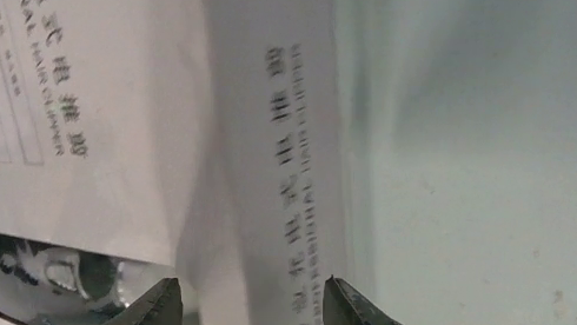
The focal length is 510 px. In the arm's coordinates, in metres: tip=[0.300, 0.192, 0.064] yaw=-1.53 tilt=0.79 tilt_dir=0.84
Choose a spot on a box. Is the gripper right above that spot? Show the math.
Box: at (98, 80)
Spot straight below the gripper: (252, 287)
Gap right in the image ≈ -0.037 m
Gap up in the image ≈ 0.059 m
Image right, in the arm's axes = (cos(yaw), sin(yaw)) = (cos(-1.53), sin(-1.53)) = (0.041, -0.999)
Image up, in the arm's axes = (-sin(yaw), cos(yaw)) = (0.999, 0.041)
Move = gap right · image right + gap up · image up = -0.037 · (0.041, -0.999) + 0.059 · (0.999, 0.041) = (0.057, 0.039) m
Goal = tip + move = (0.300, 0.192) + (0.057, 0.039) = (0.357, 0.231) m
Distance to move = √(0.057² + 0.039²) = 0.069 m
Lined up (within 0.02 m)? 0.069 ≥ 0.02, so no
